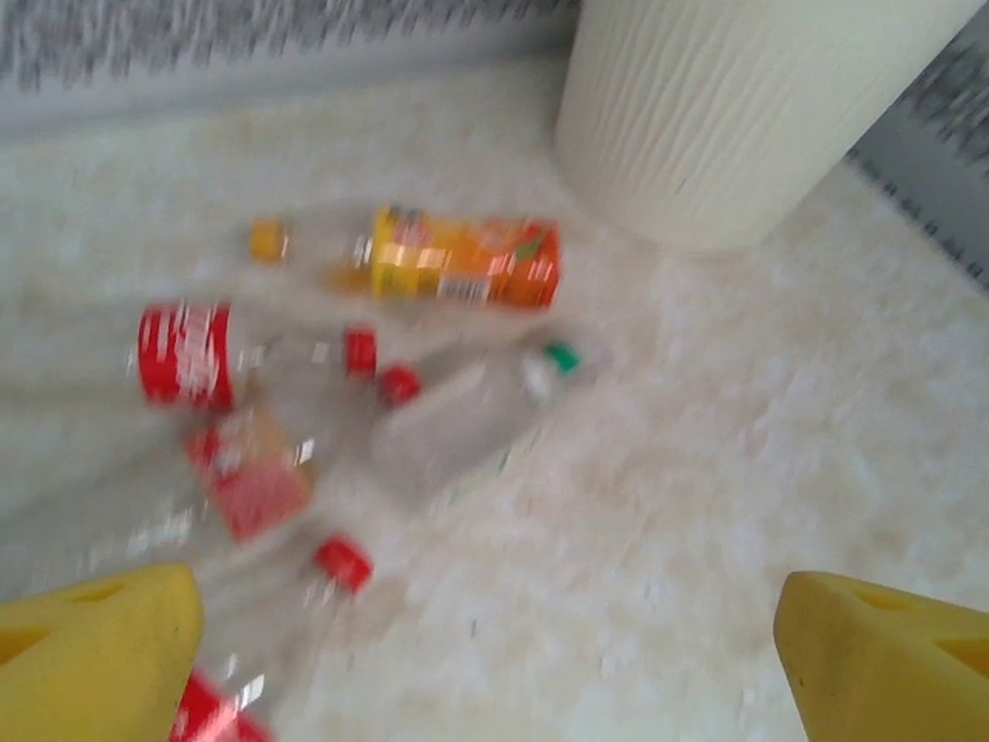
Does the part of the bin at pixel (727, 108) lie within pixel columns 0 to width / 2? no
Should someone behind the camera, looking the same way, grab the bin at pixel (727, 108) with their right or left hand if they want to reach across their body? left
